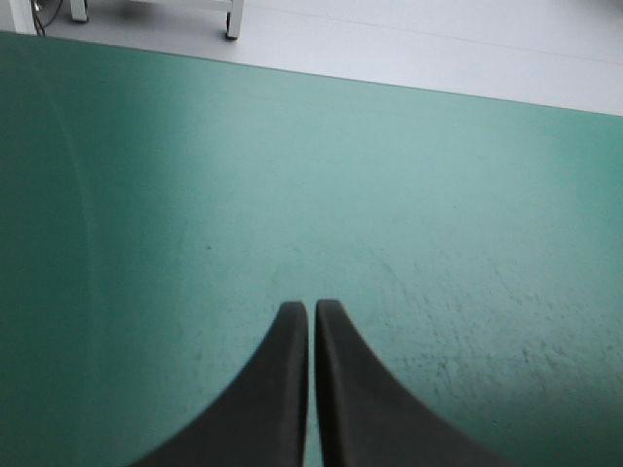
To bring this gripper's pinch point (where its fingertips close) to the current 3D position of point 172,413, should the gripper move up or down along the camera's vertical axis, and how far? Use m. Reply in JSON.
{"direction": "down", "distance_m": 0.089}

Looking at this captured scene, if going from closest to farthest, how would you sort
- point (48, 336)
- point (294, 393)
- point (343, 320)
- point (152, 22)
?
1. point (294, 393)
2. point (343, 320)
3. point (48, 336)
4. point (152, 22)

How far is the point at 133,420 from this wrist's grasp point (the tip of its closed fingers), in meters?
0.209

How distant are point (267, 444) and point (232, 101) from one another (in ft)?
1.503

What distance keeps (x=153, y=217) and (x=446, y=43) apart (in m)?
2.254

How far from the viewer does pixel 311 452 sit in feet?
0.937

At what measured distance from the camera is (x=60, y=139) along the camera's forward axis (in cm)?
40.8

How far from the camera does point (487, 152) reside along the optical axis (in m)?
0.533

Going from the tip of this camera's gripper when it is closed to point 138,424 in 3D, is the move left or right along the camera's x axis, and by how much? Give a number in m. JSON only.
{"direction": "left", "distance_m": 0.098}

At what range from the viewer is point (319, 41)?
208.1cm

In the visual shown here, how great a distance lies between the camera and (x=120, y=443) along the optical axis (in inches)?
10.64

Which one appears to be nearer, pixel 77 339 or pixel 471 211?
pixel 77 339

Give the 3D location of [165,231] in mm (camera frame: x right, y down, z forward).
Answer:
(-109, 17, 370)

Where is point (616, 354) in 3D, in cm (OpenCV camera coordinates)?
(24.7, 11.7, 39.0)

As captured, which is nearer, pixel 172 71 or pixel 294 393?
pixel 294 393

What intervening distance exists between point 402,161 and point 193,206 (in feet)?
0.718

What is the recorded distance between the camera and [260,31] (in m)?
2.027

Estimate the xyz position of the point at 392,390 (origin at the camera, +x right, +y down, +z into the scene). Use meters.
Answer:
(0.014, 0.029, 0.078)

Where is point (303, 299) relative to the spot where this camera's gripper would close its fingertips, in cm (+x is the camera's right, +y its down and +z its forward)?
(-0.5, 3.5, 23.6)

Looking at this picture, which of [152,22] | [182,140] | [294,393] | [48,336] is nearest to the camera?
[294,393]

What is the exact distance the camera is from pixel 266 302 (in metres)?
0.348

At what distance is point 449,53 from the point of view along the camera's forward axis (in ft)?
7.421

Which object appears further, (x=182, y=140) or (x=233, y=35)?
(x=233, y=35)

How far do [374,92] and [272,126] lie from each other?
14.7 centimetres

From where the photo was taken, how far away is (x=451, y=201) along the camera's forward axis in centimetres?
46.6

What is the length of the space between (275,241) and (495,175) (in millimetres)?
262

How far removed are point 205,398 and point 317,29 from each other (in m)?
2.064
